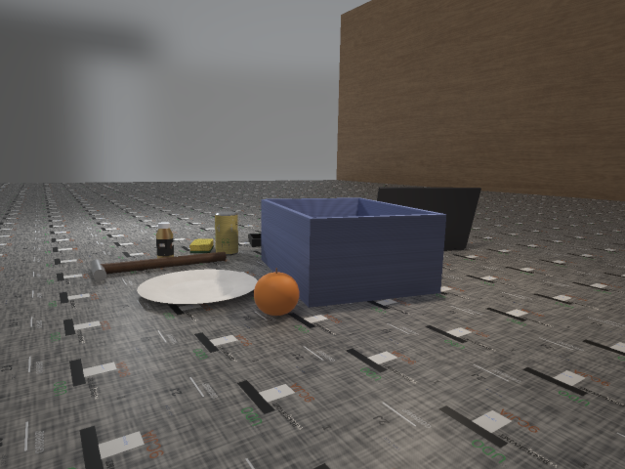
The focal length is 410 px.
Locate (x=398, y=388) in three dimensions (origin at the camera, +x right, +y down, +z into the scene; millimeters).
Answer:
(106, 189, 499)

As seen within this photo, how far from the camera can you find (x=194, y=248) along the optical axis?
120.5 centimetres

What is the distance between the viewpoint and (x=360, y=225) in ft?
2.558

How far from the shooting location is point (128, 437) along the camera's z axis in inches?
15.86

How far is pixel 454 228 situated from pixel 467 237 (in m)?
0.064

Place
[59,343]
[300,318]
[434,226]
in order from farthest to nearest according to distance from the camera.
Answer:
[434,226] > [300,318] > [59,343]

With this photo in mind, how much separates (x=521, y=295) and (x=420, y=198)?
428 millimetres

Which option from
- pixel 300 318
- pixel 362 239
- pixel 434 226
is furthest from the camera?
pixel 434 226

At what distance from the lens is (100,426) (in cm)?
41.8

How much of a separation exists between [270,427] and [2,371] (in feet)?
1.210

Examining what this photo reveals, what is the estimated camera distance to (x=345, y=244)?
2.544ft

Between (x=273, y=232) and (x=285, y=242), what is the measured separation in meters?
0.103

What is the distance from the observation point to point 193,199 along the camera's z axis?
112.14 inches

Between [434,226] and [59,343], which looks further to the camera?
[434,226]

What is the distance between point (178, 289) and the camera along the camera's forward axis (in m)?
0.852

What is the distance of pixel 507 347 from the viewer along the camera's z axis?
618 mm

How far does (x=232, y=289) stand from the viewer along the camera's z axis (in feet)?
2.816

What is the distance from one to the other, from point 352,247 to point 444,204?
1.845 ft

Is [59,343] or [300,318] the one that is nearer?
[59,343]

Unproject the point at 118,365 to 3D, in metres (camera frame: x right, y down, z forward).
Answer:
(-0.258, 0.175, 0.541)

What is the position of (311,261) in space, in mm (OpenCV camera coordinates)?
(-3, 50, 757)

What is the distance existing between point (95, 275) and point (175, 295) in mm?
233

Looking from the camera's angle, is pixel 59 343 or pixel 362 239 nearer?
pixel 59 343
